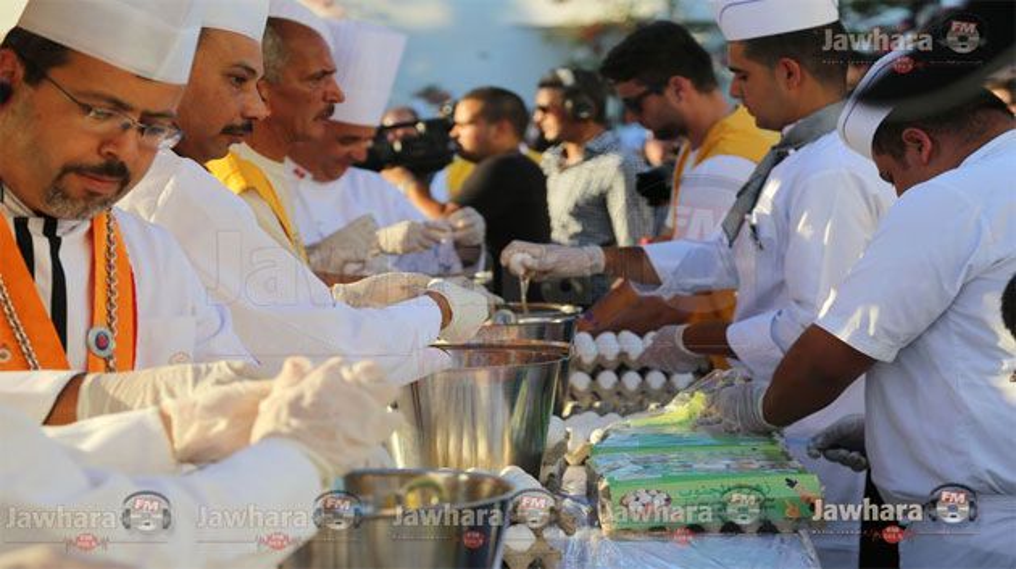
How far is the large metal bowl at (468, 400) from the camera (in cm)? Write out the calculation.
Opposite edges: (396, 408), (556, 408)
Real size: about 25.1 cm
Size in pixels = 556 - 396 = 160 px
Focal length: about 1420 px
Distance from the camera = focal length * real size / size in pixels = 1420 * 25.1 / 160 = 222.8 cm
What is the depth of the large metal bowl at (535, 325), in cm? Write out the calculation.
Opposite edges: (482, 327), (576, 327)
Real size: about 19.3 cm
Size in pixels = 576 - 482 = 94 px
Distance from the camera = focal length * real size / size in pixels = 1420 * 19.3 / 94 = 291.6 cm
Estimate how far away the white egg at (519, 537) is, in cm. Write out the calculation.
Opposite edges: (504, 537), (536, 537)
Real size: about 4.4 cm
Size in pixels = 536 - 504 = 32 px
Distance from the camera = focal length * real size / size in pixels = 1420 * 4.4 / 32 = 195.3 cm
